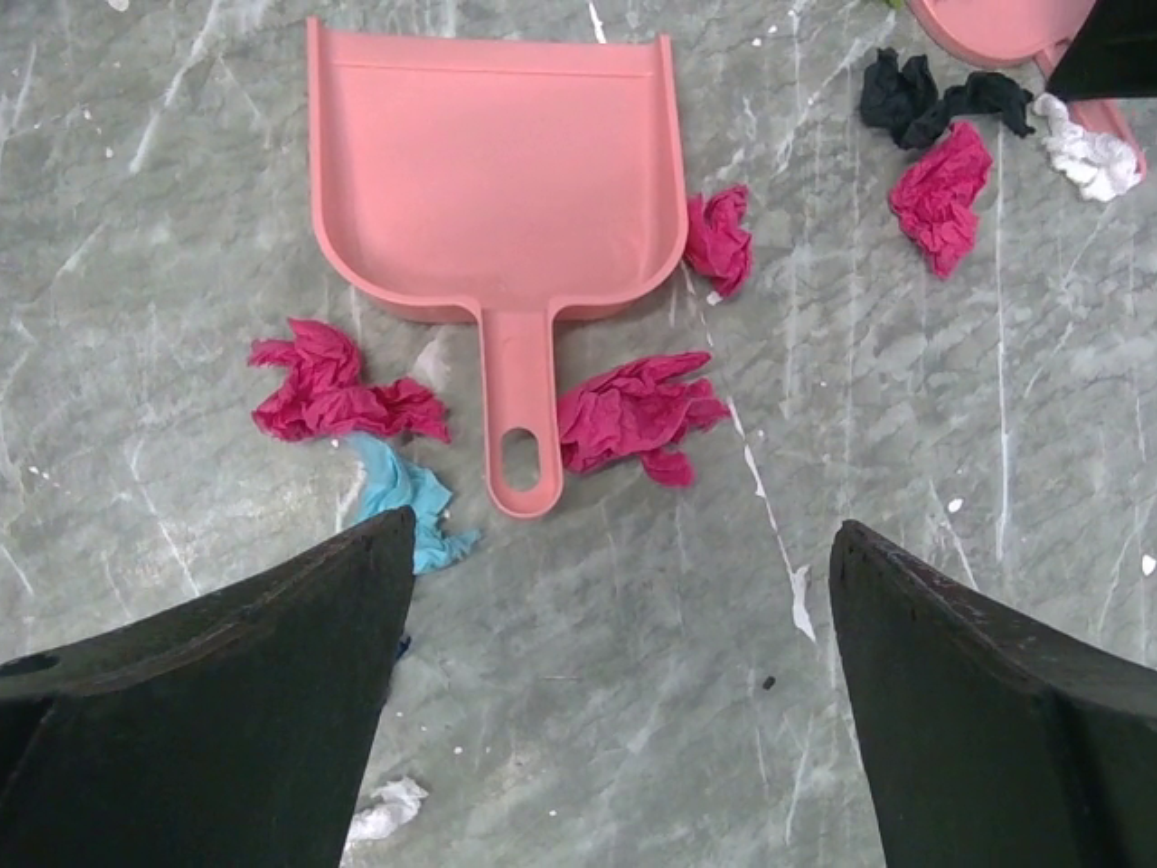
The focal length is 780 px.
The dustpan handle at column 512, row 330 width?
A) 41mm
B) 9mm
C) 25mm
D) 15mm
C)
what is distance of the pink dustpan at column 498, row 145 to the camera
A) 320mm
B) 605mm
A)
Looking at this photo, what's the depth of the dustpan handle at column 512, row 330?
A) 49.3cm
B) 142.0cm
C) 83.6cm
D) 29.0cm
D)
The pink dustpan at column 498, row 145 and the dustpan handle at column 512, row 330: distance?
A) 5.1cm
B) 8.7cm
B)
